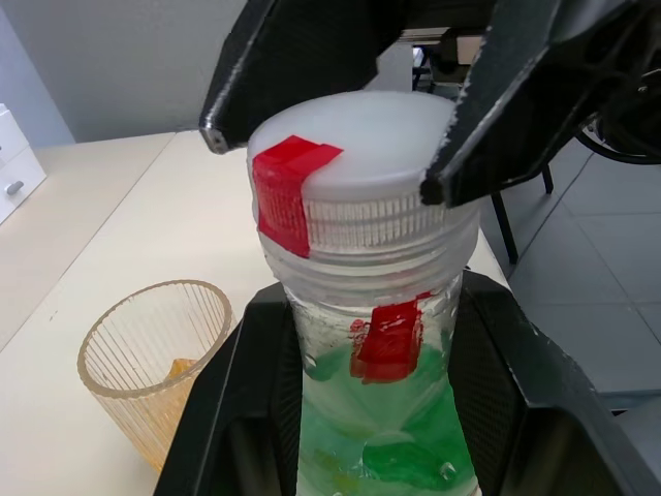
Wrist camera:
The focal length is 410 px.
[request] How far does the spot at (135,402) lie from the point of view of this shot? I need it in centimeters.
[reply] 16.8 cm
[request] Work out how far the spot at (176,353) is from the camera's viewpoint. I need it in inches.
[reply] 9.1 in
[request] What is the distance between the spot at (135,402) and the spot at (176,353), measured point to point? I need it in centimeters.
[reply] 6.5 cm
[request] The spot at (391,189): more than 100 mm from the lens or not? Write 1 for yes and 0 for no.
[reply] 0
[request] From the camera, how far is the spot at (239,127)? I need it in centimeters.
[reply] 7.1 cm
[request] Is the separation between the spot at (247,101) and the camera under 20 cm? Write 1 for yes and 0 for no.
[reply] 1
